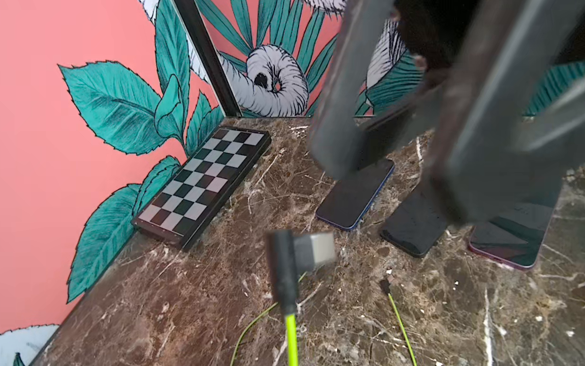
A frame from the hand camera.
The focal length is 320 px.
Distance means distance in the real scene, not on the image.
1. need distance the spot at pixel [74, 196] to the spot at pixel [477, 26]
65.2 centimeters
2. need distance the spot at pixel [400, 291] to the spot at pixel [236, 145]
42.8 centimeters
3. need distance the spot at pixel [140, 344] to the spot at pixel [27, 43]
45.0 centimeters
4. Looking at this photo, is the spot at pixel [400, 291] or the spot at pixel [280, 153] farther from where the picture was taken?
The spot at pixel [280, 153]
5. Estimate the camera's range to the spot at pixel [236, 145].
67.0 centimeters
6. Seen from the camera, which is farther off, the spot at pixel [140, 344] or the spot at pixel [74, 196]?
The spot at pixel [74, 196]
